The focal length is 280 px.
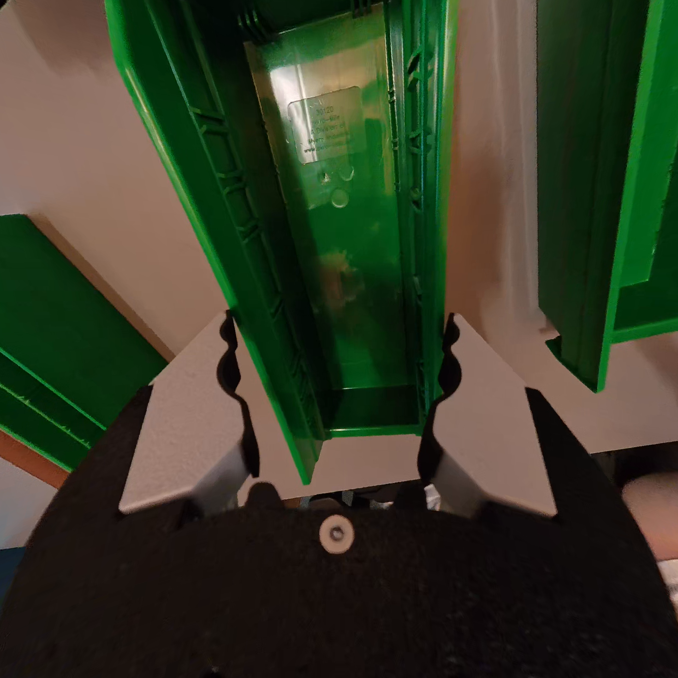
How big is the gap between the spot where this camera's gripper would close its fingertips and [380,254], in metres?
0.067

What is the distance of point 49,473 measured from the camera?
50.0 centimetres

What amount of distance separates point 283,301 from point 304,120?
0.338 ft

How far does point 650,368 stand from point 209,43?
1.394 ft

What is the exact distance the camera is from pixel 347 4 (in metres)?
0.134

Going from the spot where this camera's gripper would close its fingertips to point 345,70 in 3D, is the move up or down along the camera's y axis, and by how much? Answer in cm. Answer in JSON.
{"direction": "up", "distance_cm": 12.6}

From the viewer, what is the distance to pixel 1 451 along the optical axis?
45.7 cm

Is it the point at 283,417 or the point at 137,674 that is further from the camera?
the point at 283,417

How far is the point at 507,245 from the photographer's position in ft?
0.753

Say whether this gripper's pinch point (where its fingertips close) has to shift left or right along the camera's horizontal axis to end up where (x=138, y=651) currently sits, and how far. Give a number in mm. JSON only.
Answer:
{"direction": "left", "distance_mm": 27}

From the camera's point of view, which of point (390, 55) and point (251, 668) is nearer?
point (251, 668)

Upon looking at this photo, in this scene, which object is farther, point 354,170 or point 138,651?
point 354,170

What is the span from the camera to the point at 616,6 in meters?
0.103

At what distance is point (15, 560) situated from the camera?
0.830m

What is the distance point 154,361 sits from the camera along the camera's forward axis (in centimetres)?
32.1

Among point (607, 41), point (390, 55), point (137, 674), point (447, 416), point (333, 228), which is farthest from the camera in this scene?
point (333, 228)

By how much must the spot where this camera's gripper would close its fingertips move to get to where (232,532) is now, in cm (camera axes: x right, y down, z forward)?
(-1.9, 4.9, -10.3)

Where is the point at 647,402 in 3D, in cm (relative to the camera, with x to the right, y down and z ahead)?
(33.0, 6.7, 30.4)

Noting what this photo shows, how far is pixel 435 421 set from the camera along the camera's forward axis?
0.249 feet

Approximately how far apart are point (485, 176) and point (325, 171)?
119mm

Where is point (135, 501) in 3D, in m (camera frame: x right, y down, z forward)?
(-0.042, 0.033, 0.058)

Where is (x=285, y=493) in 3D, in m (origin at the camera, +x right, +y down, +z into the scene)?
(-0.091, 0.263, 0.484)

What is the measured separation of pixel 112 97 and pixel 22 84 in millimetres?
64

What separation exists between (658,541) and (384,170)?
603 millimetres

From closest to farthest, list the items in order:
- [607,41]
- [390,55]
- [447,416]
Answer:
[447,416], [607,41], [390,55]

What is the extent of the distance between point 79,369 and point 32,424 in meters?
0.103

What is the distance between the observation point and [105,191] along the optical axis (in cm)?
23.4
